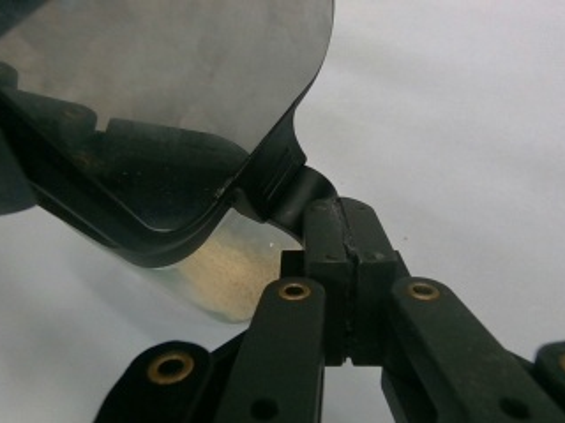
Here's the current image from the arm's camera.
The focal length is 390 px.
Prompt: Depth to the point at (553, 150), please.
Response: Around 168 millimetres.

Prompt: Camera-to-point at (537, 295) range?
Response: That's 139 millimetres.

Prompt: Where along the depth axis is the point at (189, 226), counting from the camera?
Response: I'd say 101 millimetres.

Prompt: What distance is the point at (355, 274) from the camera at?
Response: 74 millimetres.

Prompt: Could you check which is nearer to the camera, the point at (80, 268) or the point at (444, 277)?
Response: The point at (444, 277) is closer.

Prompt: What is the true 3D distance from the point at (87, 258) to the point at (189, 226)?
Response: 136 millimetres

